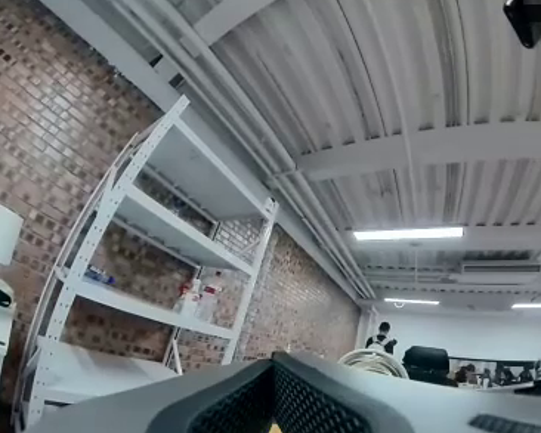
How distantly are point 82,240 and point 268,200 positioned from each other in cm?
122.5

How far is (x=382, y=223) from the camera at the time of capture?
3130 millimetres

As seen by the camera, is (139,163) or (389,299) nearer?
(139,163)

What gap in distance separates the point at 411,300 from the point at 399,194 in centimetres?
323.9

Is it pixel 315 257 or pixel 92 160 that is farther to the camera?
pixel 315 257

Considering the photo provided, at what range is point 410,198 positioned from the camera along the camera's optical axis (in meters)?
2.510

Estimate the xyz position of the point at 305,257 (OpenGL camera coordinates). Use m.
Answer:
(0.518, -0.610, -3.244)

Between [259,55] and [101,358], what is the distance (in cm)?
238.6

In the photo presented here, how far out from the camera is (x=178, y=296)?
1.578 metres

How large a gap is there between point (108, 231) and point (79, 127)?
68.8 cm

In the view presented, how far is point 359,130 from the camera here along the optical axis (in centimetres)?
198.4

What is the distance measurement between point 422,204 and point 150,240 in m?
2.973

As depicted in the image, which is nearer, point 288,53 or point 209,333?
point 209,333

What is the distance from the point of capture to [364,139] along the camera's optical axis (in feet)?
6.752

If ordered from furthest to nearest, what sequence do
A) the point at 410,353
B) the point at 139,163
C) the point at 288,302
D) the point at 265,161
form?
the point at 288,302
the point at 265,161
the point at 410,353
the point at 139,163

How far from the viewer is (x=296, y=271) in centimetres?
301.9

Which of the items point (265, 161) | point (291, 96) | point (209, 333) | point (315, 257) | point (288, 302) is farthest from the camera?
point (315, 257)

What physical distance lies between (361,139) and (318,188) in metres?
0.950

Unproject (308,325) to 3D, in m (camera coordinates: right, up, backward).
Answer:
(0.592, -1.693, -3.175)

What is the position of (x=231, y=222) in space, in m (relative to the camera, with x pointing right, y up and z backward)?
(-0.374, -0.053, -2.121)

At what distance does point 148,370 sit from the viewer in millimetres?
1090

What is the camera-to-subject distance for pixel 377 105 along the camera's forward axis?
1.727 m

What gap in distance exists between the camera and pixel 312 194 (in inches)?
94.60
